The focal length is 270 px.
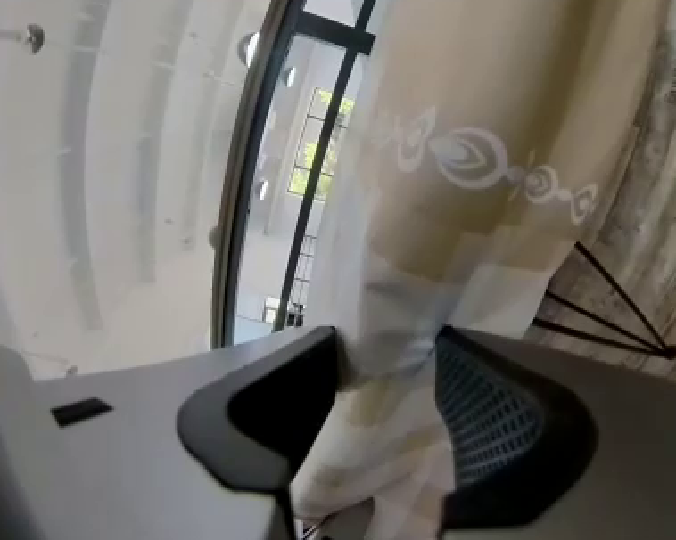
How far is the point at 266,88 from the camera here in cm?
55.0

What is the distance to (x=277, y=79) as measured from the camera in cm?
54.0

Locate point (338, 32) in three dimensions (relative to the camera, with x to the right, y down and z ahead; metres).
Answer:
(-0.021, -0.569, 0.499)

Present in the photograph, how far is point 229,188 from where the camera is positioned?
685mm

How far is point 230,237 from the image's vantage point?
77.7 cm

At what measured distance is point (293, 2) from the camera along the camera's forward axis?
0.437m

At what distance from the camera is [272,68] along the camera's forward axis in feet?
1.724

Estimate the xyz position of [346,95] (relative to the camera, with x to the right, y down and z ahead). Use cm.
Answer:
(1.2, -44.8, 60.3)

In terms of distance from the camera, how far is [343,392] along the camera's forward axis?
11.2cm

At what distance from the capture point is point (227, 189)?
0.685 meters

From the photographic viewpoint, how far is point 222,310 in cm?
88.0
